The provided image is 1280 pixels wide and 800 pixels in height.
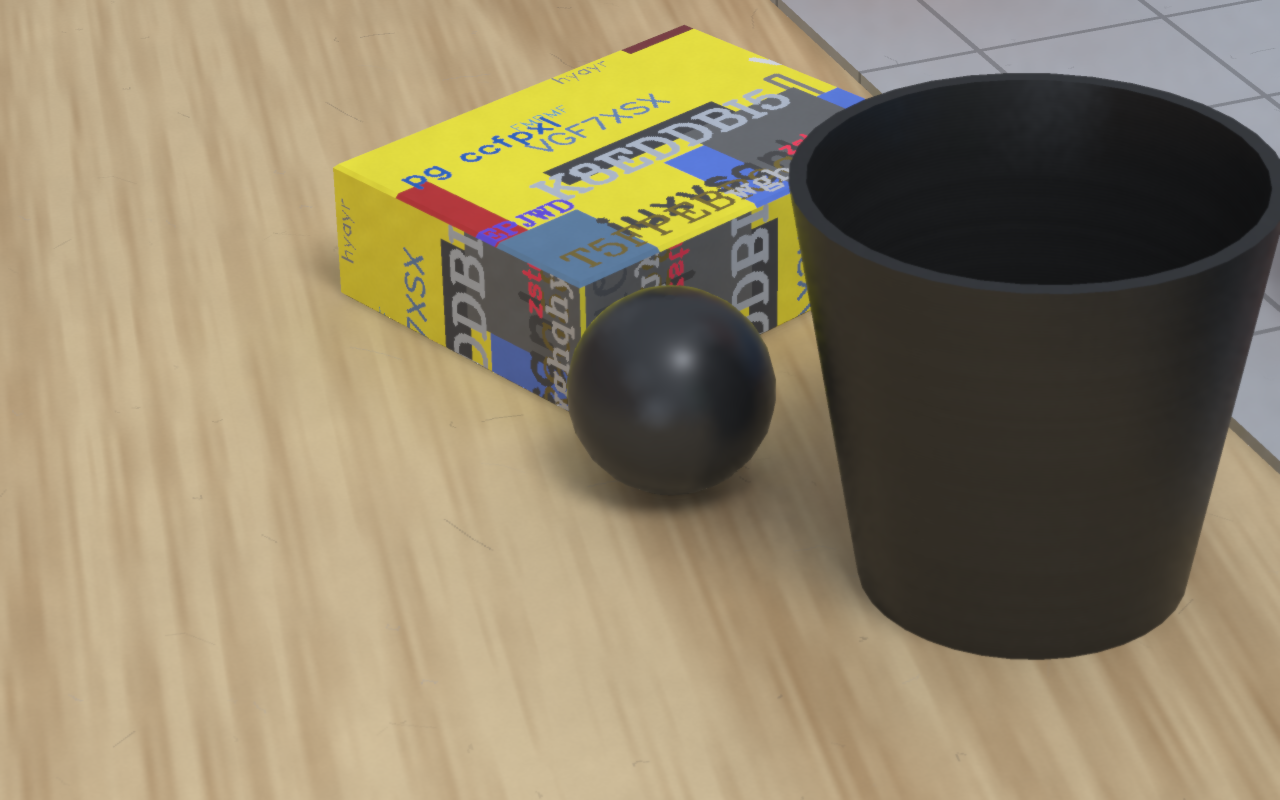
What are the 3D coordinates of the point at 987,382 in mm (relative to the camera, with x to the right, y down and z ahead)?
(56, -3, 586)

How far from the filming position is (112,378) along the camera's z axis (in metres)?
0.714

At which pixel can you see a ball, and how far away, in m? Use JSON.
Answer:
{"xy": [671, 390], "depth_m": 0.648}

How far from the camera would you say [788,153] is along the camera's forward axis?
2.390 ft

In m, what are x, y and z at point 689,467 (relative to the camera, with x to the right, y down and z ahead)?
(0.009, 0.012, 0.654)

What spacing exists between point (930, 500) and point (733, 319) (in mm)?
68

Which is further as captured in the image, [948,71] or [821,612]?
[948,71]

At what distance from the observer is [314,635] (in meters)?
0.633

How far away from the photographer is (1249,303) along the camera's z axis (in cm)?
59.7

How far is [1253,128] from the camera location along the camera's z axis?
797 mm

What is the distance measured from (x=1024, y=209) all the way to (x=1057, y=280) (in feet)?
0.048

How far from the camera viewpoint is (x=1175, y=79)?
820 mm

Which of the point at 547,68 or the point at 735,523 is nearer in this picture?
the point at 735,523

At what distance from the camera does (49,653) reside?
630mm

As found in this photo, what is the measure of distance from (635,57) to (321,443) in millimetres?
128

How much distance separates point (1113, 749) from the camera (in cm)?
59.9

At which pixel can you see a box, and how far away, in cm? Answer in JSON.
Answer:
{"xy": [586, 203], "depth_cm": 71.1}

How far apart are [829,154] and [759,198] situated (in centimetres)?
8.5

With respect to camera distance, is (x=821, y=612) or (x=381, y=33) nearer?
(x=821, y=612)
